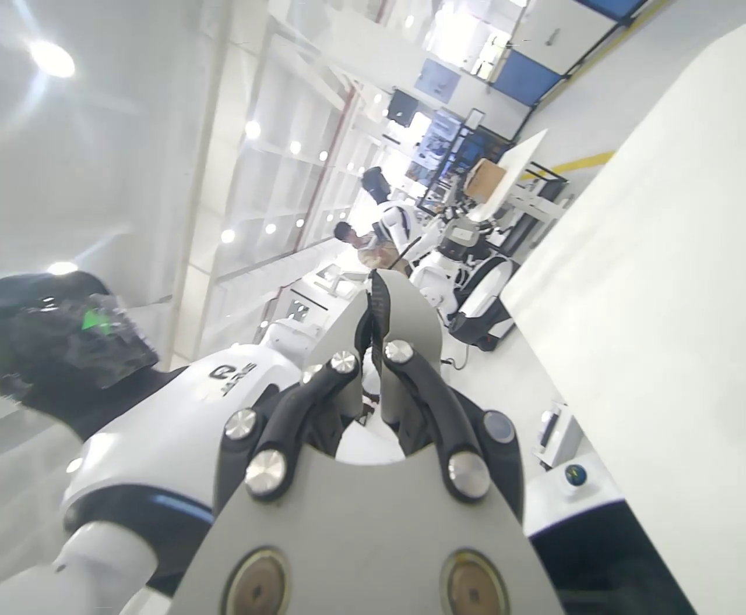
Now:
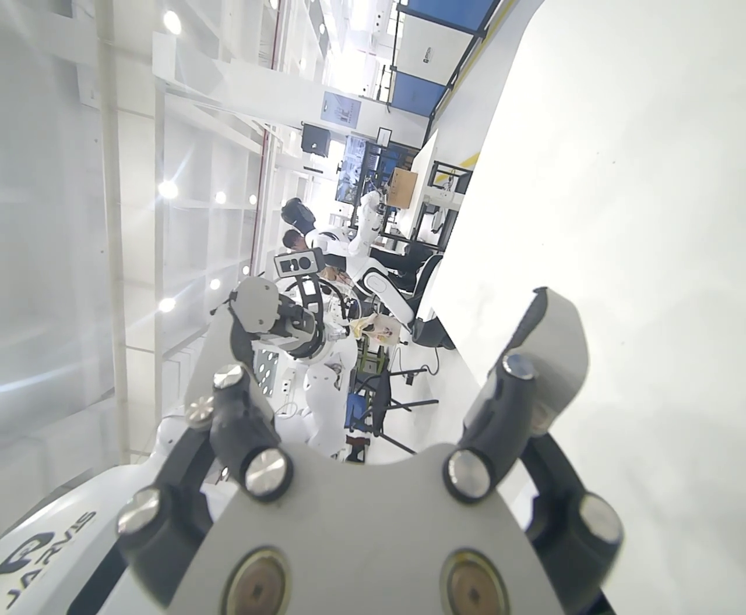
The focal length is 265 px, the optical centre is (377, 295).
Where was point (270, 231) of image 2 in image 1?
[331, 191]
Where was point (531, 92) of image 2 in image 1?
[686, 127]
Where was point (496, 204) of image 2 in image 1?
[611, 225]
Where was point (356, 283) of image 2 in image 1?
[411, 263]
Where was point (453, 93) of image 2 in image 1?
[567, 85]
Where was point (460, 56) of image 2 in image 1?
[591, 44]
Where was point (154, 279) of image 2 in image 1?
[224, 211]
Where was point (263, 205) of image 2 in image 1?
[331, 164]
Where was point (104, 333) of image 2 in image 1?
[175, 248]
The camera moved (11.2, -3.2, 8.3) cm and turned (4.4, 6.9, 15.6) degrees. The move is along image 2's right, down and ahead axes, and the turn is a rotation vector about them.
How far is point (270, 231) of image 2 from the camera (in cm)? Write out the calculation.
In image 1: (331, 191)
Lens distortion: small
Corrected for the turn = (331, 191) rotated by (-4.4, -6.9, -15.6) degrees = (275, 231)
Parallax in x = 275 - 270 = 5 px, too small to triangulate
Depth by eye ≈ 594.0 cm
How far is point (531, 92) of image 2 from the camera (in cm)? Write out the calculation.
In image 1: (686, 127)
Lens distortion: small
Corrected for the turn = (686, 127) rotated by (-4.4, -6.9, -15.6) degrees = (565, 110)
Parallax in x = 565 - 531 = 34 px
Pixels from centre = 565 - 377 = 188 px
Depth = (focal length · move right - pixels from centre · move ahead) / parallax = (265 · 11.2 - 188 · 8.3) / 34 = (2968 - 1560.4) / 34 = 1407.6 / 34 = 41.4 cm
